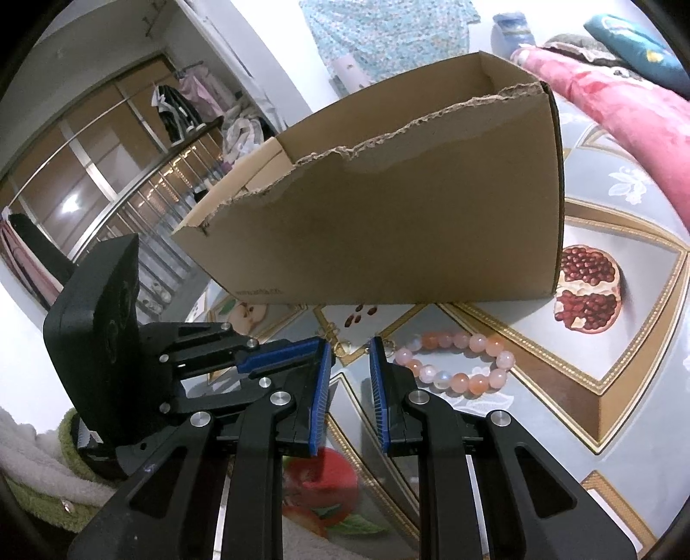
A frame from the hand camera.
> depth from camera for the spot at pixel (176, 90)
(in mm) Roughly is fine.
~1326 millimeters
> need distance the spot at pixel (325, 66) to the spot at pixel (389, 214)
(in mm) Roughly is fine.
~2216 millimeters
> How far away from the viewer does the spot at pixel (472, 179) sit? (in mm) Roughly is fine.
~84 millimeters
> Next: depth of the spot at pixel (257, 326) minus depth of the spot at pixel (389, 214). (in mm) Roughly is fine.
~124 millimeters
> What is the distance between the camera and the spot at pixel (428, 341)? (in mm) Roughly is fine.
~137 millimeters
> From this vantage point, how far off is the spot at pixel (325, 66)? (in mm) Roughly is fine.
~1547 millimeters
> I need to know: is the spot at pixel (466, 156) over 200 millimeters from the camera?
no
